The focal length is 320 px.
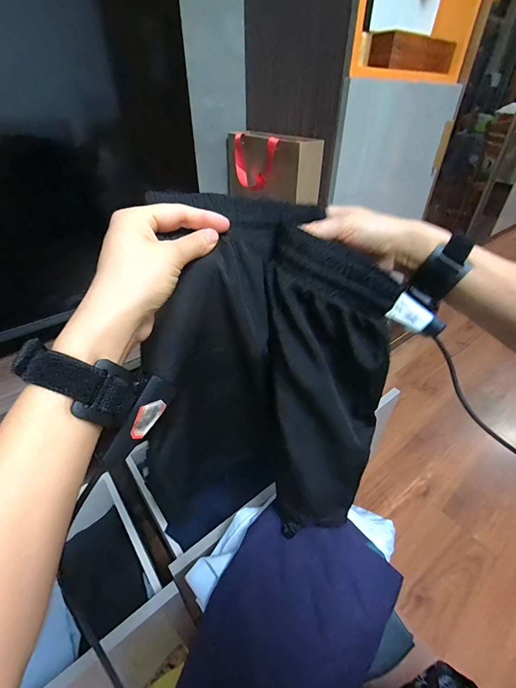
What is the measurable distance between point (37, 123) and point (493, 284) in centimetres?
152.6

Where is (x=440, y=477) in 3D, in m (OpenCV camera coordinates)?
(0.604, 0.443, 1.056)

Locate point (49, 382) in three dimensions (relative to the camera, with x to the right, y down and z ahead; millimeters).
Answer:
(-110, 20, 168)

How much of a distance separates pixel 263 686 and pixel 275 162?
0.922 metres

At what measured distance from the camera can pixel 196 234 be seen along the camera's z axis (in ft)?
0.808

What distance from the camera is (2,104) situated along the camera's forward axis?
109.1 centimetres

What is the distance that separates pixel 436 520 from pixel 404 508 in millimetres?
90

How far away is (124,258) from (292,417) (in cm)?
25.1

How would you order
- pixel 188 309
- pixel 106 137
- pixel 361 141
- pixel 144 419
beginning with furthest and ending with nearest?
1. pixel 106 137
2. pixel 361 141
3. pixel 188 309
4. pixel 144 419

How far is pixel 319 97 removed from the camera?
2.300ft

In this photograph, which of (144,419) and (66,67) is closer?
(144,419)

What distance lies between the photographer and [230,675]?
14.99 inches

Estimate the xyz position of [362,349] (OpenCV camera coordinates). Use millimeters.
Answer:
(103, 6, 313)

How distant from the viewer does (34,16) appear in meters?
0.957

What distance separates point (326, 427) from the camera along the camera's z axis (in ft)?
1.176

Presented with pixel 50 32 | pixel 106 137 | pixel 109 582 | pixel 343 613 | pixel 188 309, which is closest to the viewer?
pixel 188 309

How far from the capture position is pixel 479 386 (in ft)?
4.183

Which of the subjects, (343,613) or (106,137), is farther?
(106,137)

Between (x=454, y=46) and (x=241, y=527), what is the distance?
1.238 meters

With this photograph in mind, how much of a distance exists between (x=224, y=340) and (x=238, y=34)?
92.2 cm

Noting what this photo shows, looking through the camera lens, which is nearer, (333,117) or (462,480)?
(333,117)

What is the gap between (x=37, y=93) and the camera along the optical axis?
1090mm

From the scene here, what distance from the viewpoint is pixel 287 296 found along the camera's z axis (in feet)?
0.992
